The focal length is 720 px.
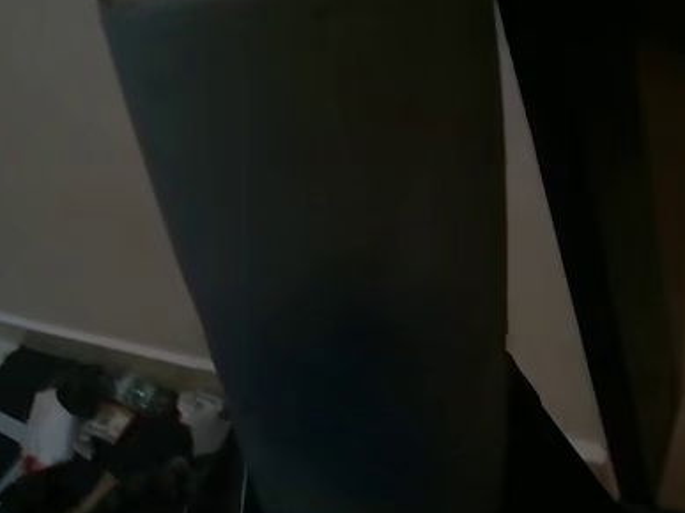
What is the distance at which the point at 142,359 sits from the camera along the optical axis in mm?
732

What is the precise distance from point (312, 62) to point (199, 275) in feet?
0.07

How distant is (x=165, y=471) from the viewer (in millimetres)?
651

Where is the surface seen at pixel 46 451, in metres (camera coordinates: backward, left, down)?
(-0.736, 0.306, 0.202)

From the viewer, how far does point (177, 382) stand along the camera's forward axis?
2.366 feet

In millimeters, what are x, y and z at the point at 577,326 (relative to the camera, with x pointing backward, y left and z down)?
(-429, -138, 41)

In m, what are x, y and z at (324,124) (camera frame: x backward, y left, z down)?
(-0.045, 0.001, -0.008)

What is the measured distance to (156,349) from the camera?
28.30 inches

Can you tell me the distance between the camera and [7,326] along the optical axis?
34.53 inches

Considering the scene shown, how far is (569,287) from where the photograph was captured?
0.41m

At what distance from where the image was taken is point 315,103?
1.75 inches

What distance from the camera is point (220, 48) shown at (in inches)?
1.71

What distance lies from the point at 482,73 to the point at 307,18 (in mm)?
15

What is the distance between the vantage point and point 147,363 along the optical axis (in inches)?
28.74
